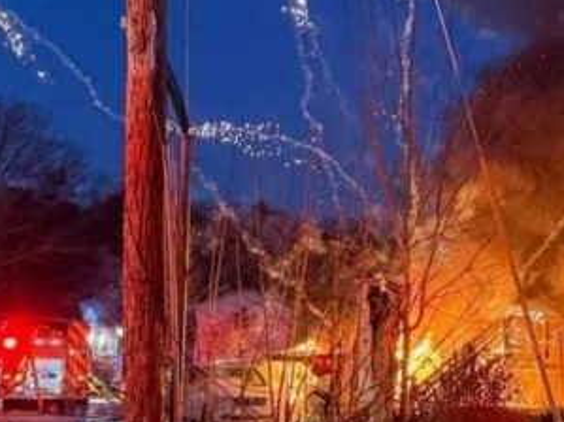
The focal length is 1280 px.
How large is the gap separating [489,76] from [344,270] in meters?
26.7

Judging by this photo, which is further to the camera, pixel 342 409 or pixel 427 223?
pixel 427 223

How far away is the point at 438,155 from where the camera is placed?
16.4 m

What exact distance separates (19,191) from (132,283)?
39.0 metres

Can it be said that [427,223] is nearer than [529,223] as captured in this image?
Yes

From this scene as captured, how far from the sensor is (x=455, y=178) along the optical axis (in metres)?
17.7

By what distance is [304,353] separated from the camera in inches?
241

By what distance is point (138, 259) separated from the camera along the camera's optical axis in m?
5.67

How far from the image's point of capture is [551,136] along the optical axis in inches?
1291

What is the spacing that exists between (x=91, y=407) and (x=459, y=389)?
26.9 meters

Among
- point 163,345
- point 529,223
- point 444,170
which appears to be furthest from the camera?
point 529,223

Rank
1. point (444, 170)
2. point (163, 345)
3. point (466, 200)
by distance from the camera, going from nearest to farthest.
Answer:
1. point (163, 345)
2. point (444, 170)
3. point (466, 200)

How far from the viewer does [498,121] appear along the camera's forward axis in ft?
103

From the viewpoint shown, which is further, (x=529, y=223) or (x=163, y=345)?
(x=529, y=223)

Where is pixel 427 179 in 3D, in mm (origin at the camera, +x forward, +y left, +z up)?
(16407, -1864, 400)

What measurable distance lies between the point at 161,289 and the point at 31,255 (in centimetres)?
3836

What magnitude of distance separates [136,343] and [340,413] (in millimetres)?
950

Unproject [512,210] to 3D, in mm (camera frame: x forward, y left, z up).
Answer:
(32013, -5794, 21)

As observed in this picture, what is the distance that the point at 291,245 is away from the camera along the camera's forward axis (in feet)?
22.8

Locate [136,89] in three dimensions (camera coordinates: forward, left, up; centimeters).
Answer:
(584, 64, 55)

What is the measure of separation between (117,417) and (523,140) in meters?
12.3

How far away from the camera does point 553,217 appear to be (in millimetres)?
32553

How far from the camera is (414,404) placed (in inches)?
326
